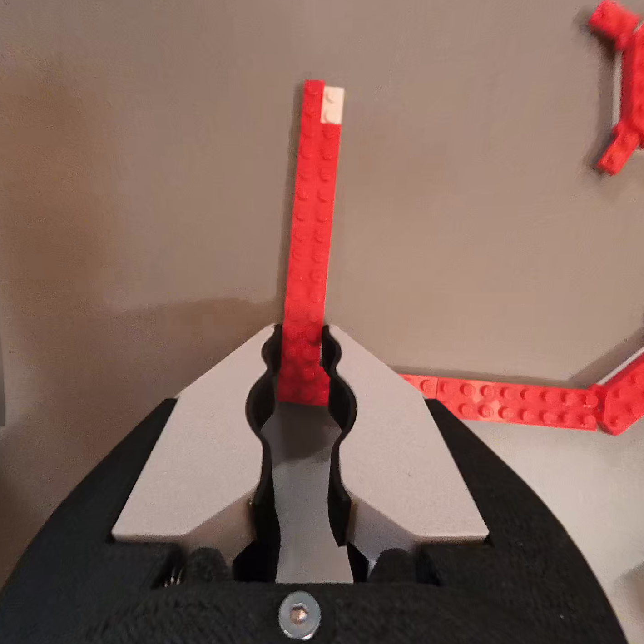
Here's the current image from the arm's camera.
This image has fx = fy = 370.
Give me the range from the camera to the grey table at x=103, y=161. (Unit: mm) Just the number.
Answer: 159
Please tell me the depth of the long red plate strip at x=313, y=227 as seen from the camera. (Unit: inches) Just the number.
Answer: 6.1
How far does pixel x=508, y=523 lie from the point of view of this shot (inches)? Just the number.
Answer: 2.5
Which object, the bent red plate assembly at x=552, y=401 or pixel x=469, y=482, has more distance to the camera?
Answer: bent red plate assembly at x=552, y=401
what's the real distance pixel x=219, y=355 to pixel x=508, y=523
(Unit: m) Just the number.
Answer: 0.123
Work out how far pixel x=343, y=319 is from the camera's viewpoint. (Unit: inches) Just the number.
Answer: 6.2
